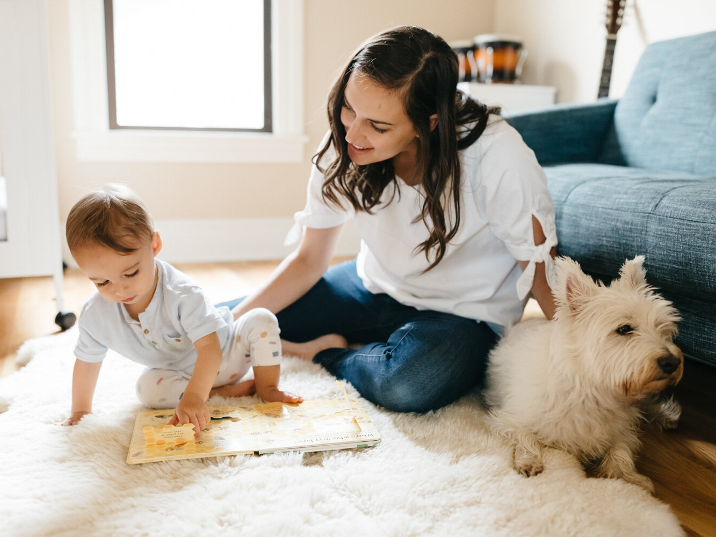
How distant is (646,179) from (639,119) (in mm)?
668

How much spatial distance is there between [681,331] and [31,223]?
173 cm

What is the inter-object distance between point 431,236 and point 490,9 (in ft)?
7.88

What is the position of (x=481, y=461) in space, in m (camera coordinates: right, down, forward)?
(0.21, 0.33, 1.01)

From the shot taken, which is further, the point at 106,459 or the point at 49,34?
the point at 49,34

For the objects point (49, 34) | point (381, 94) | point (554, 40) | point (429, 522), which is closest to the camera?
point (429, 522)

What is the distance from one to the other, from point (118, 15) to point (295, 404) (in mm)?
2301

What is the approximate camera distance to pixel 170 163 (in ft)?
8.83

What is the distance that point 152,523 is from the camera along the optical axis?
2.67 feet

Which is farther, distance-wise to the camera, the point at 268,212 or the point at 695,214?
the point at 268,212

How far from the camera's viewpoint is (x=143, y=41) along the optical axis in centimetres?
275

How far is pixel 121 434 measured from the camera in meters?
1.05

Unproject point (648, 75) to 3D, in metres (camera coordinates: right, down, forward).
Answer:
(1.01, -0.67, 2.04)

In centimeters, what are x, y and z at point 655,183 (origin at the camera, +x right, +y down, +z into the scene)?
(70, -20, 138)

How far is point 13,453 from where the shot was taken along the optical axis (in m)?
0.99

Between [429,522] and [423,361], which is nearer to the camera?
[429,522]

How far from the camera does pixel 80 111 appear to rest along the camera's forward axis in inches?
98.1

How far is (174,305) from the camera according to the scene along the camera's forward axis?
1082mm

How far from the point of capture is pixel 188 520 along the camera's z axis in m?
0.82

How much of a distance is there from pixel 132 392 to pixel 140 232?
423 mm

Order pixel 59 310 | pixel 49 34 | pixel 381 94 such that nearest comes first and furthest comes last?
pixel 381 94 < pixel 59 310 < pixel 49 34

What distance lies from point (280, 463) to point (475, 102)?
0.84 metres

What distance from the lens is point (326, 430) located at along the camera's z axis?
1070 mm
